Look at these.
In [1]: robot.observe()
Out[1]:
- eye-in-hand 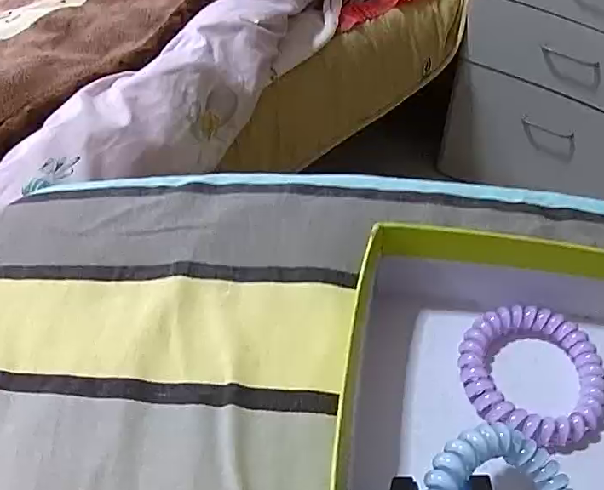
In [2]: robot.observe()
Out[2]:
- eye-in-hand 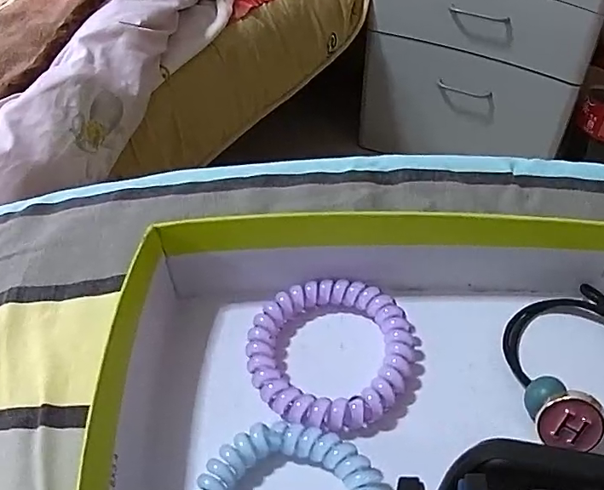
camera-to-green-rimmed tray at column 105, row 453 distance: 11.6 cm
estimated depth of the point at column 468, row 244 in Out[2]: 16.0 cm
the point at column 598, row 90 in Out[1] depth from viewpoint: 75.5 cm
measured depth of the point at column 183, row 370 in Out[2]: 15.7 cm
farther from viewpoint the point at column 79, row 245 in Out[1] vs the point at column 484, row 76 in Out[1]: the point at column 484, row 76 in Out[1]
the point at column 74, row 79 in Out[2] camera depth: 43.3 cm
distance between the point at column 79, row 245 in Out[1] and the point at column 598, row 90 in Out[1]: 83.2 cm
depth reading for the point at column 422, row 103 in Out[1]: 111.7 cm
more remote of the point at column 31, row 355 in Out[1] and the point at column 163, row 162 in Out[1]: the point at column 163, row 162 in Out[1]
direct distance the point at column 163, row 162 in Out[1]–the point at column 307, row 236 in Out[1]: 26.0 cm
